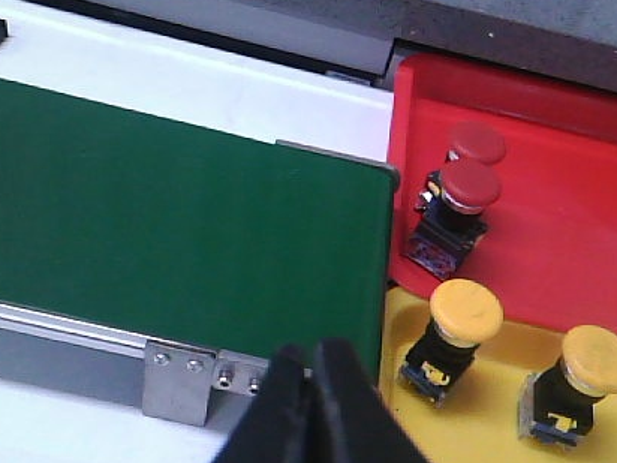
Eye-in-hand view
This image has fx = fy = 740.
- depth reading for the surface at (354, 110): 59.2 cm
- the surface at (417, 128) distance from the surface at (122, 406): 31.8 cm
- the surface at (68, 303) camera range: 34.9 cm
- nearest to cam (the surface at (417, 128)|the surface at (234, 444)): the surface at (234, 444)
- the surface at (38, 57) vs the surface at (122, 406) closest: the surface at (122, 406)
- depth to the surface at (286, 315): 36.8 cm
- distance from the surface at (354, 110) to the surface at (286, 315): 26.8 cm
